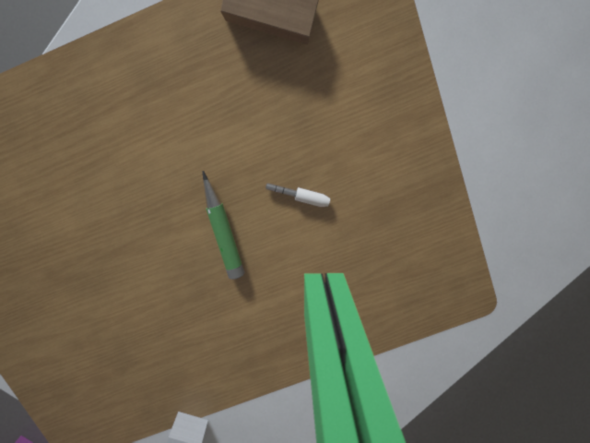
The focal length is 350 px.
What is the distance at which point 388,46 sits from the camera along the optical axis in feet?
1.03

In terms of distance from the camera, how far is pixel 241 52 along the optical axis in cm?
31.2

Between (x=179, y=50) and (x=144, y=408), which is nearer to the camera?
(x=179, y=50)

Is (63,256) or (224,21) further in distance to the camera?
(63,256)

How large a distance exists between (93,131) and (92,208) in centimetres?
7.3

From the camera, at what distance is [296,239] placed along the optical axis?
0.36m

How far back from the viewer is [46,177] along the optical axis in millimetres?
335

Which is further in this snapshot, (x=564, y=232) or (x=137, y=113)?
(x=564, y=232)

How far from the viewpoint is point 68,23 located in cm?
30.4

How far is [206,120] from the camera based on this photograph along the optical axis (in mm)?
326

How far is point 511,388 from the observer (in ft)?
4.52

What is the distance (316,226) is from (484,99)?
0.20m

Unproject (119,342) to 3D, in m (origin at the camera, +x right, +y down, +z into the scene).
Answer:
(-0.189, 0.130, 0.379)

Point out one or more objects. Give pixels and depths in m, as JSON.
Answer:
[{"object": "plug", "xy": [301, 195], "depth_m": 0.332}, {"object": "marker", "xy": [222, 232], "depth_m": 0.335}, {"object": "cube", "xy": [187, 429], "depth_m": 0.385}]

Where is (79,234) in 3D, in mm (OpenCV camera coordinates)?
(-213, 13, 349)

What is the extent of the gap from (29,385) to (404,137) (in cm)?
47.6

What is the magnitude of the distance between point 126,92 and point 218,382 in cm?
31.2

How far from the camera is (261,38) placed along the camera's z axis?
1.017ft
